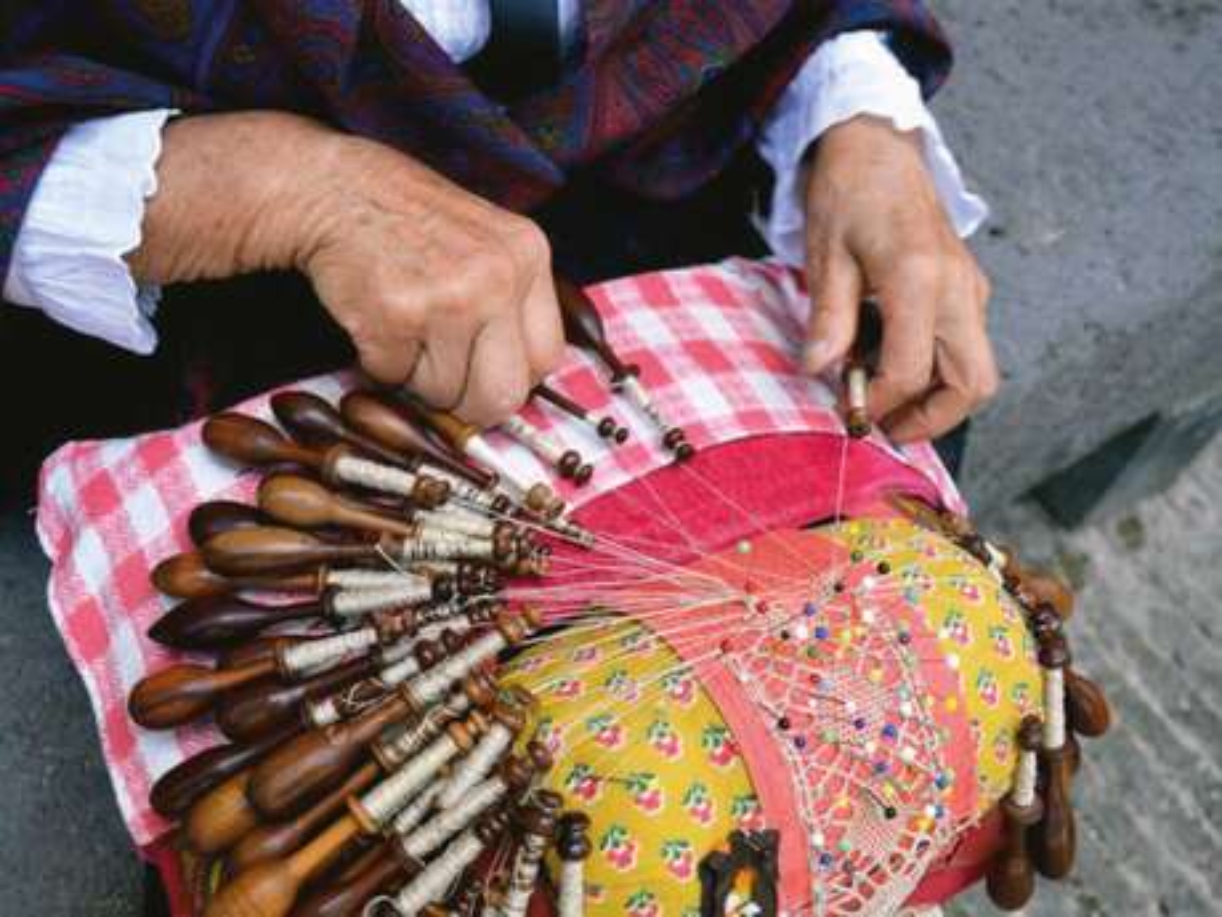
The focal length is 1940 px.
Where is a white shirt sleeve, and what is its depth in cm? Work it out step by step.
Position in the image: (838, 102)
Edge pixels: (761, 155), (931, 115)
Apparent span = sqrt((931 - 761)^2 + (155 - 115)^2) = 175 px
True span: about 10.2 cm
Depth = focal length * true span / apparent span = 1940 * 10.2 / 175 = 113.1 cm
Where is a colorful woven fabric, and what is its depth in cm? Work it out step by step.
Position in the image: (790, 713)
Edge pixels: (551, 772), (1034, 660)
Apparent span = sqrt((1034 - 551)^2 + (772 - 660)^2) = 496 px
True span: about 22.6 cm
Depth = focal length * true span / apparent span = 1940 * 22.6 / 496 = 88.4 cm
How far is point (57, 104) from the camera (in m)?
0.879
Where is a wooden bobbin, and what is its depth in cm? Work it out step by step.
Position in the image: (1055, 769)
Edge pixels: (1053, 633), (1055, 878)
Apparent span = sqrt((1055 - 1053)^2 + (878 - 633)^2) = 245 px
True span: about 12.2 cm
Depth = focal length * true span / apparent span = 1940 * 12.2 / 245 = 96.6 cm
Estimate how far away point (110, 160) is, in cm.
88.4
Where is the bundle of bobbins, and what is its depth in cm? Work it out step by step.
Position in the image: (357, 668)
Edge pixels: (357, 392), (357, 913)
Apparent span = 913 - 392 = 521 px
True span: about 23.0 cm
Depth = focal length * true span / apparent span = 1940 * 23.0 / 521 = 85.6 cm
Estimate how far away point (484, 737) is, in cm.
84.4
